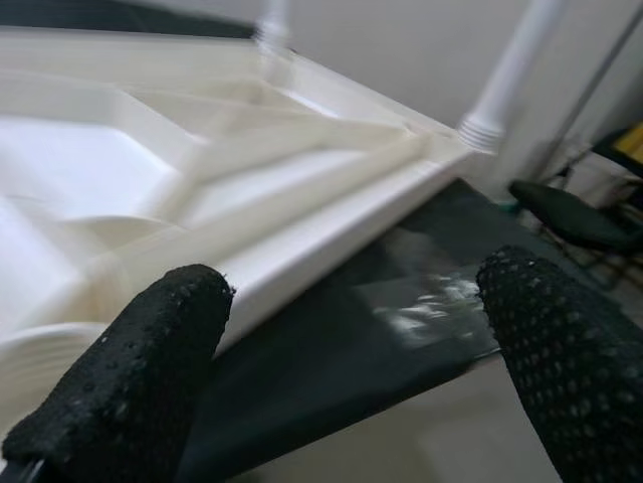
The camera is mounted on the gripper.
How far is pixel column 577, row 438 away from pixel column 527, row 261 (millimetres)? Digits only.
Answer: 37
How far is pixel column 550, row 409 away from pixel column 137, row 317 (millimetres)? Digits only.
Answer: 74
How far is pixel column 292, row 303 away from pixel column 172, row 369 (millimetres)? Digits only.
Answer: 190
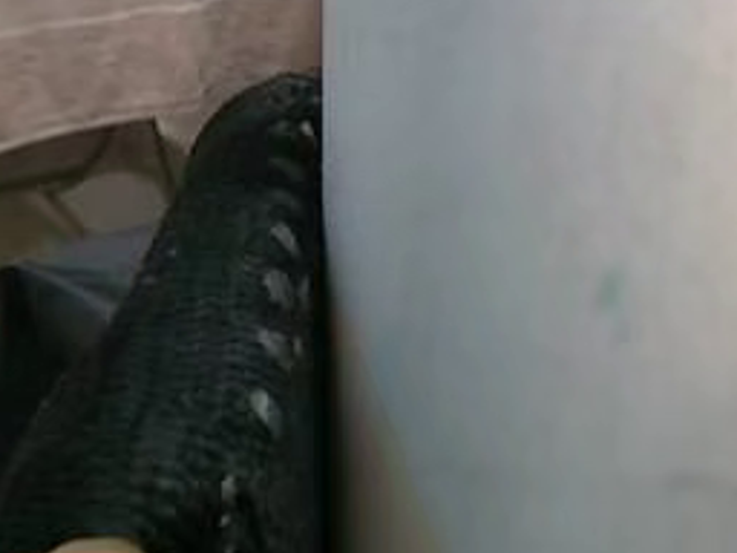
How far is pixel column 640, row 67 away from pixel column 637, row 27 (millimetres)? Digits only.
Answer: 2
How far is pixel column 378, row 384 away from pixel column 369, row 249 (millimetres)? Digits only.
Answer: 8
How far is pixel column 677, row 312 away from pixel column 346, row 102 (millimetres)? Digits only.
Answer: 23
